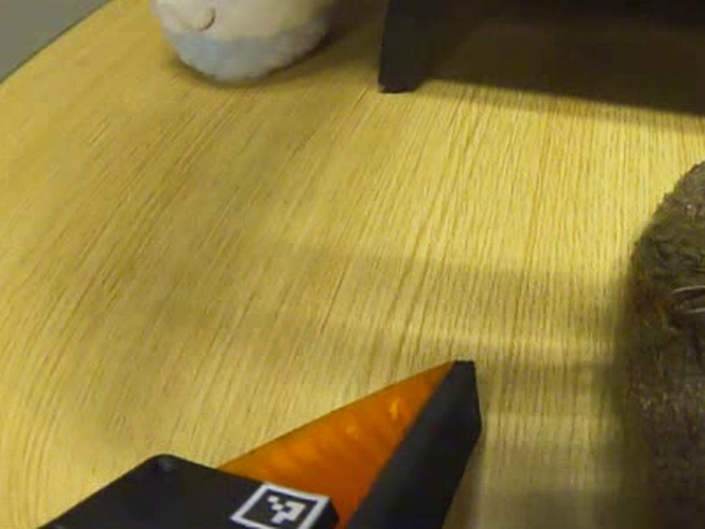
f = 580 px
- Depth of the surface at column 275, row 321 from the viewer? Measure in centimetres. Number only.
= 20.8
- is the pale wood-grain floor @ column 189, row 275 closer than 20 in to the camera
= yes
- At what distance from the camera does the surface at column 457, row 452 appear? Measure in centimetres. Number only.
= 14.0
